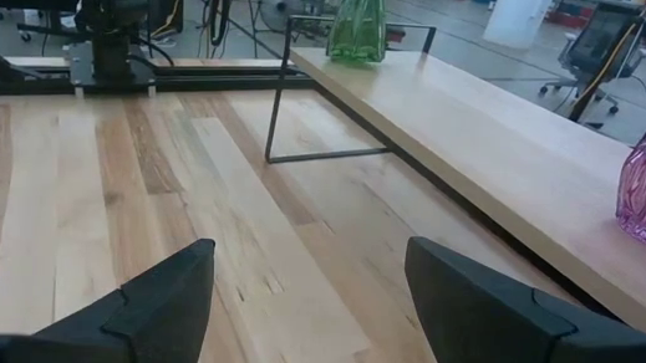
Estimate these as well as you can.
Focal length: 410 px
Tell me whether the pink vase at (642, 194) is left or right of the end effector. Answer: Right!
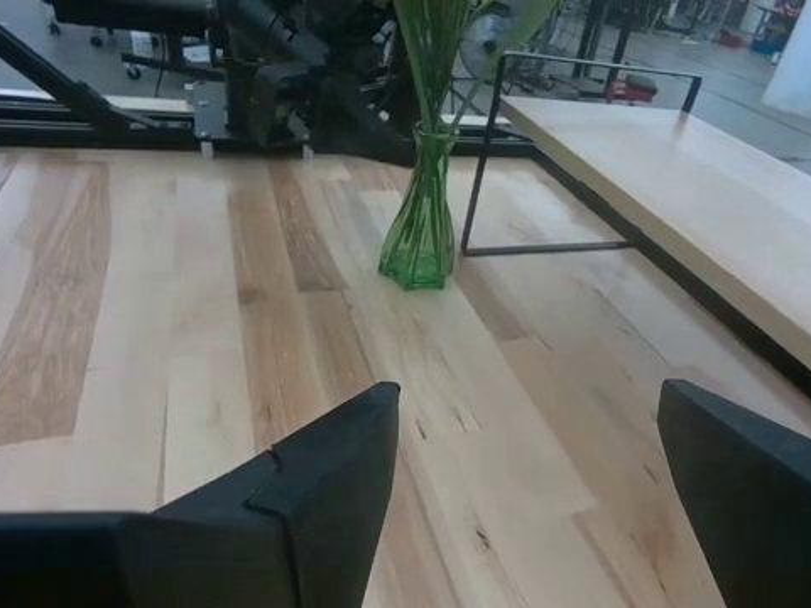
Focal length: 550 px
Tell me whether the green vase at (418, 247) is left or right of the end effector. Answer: Left!
